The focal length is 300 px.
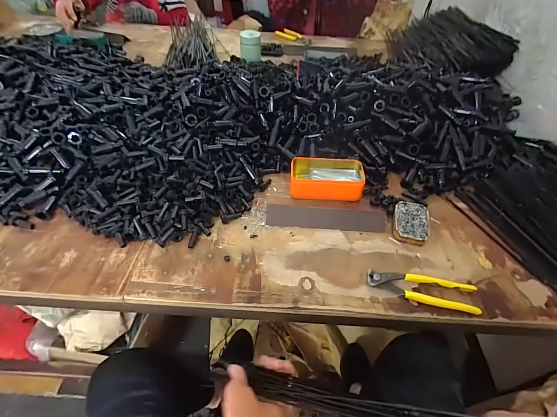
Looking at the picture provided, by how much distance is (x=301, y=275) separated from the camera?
0.484m

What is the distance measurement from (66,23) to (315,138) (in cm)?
84.7

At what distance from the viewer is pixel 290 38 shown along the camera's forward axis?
44.71 inches

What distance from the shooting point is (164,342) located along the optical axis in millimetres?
1083

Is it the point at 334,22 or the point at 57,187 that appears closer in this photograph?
the point at 57,187

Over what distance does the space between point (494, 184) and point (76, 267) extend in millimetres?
766

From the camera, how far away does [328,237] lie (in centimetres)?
53.6

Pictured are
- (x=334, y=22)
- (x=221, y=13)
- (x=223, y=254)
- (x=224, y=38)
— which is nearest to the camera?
(x=223, y=254)

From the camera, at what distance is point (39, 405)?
0.964 metres

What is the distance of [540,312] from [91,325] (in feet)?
3.385

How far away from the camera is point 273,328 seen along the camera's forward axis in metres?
1.103

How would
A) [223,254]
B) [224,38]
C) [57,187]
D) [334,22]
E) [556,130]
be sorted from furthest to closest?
1. [334,22]
2. [224,38]
3. [556,130]
4. [57,187]
5. [223,254]

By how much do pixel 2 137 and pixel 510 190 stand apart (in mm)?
1031

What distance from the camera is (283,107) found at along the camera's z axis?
71.6 centimetres

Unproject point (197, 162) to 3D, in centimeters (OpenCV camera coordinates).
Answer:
(-15.8, -8.9, 58.5)

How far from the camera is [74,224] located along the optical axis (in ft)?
1.747

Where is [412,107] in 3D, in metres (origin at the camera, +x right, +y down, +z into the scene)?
(0.303, -0.228, 0.674)

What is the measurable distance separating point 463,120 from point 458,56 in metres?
0.372

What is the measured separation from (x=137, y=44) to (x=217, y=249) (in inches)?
36.06

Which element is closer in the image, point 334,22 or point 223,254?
point 223,254

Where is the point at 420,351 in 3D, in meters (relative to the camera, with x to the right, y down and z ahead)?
(0.223, 0.225, 0.463)

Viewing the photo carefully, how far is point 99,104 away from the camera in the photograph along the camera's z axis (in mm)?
656

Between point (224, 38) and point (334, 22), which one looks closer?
point (224, 38)
